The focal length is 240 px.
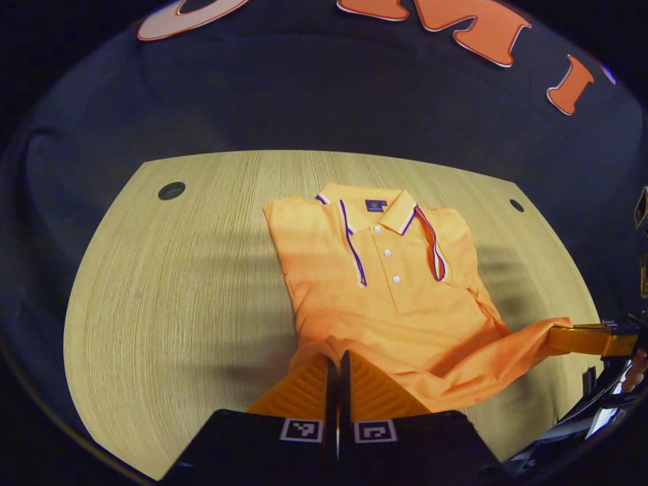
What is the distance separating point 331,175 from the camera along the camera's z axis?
46.6cm

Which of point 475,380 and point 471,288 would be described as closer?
point 475,380

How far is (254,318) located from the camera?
0.813ft

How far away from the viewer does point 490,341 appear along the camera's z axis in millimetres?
240

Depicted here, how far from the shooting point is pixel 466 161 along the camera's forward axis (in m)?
0.560

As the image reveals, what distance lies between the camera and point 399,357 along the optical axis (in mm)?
229

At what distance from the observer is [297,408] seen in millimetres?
78

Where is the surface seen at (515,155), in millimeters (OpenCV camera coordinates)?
(577, -320, 508)

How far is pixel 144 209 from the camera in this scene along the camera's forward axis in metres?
0.348

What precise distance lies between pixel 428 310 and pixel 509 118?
592 mm

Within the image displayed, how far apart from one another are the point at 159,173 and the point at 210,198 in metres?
0.203

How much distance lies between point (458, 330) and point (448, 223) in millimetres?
208

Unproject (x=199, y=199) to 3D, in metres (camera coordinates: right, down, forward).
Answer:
(-0.222, -0.091, 0.379)

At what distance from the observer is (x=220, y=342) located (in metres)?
0.222

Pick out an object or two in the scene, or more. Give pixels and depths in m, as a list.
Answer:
- table [174, 297]: 0.249 m
- collar [382, 207]: 0.404 m
- shirt [382, 297]: 0.282 m

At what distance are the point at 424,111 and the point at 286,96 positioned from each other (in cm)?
29.8

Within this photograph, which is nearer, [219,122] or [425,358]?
[425,358]

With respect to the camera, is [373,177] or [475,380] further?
[373,177]
